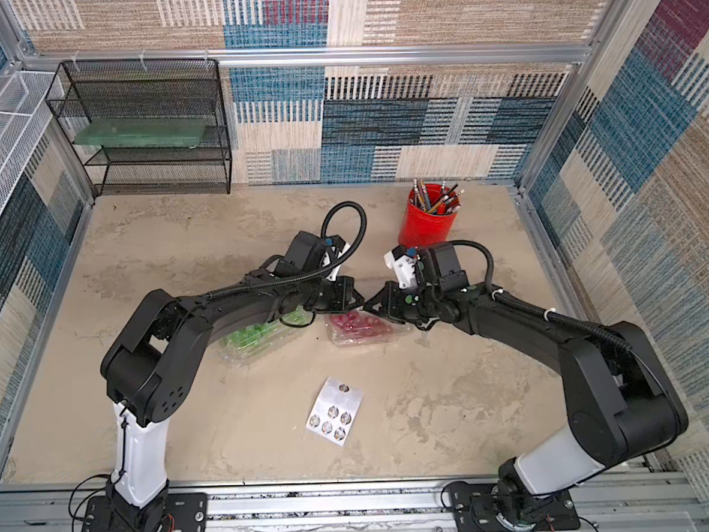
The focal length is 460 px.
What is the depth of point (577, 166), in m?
1.05
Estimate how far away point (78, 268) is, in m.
1.08
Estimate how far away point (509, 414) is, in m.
0.85
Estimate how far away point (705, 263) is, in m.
0.73
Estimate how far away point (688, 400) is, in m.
0.77
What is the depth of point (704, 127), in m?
0.72
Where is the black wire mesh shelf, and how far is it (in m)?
(162, 128), 0.999 m
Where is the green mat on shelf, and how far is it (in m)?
(105, 132), 0.993 m
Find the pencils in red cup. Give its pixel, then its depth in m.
(448, 202), 0.985 m
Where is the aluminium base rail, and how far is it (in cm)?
(368, 531), 74.1 cm
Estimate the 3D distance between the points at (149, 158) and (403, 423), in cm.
86.4
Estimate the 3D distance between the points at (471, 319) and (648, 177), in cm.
49.4
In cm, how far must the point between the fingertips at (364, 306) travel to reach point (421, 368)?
16.7
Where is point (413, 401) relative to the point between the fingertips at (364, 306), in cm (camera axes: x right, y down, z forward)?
8.6, 17.5, -4.2
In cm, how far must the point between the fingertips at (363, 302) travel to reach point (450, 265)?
21.7
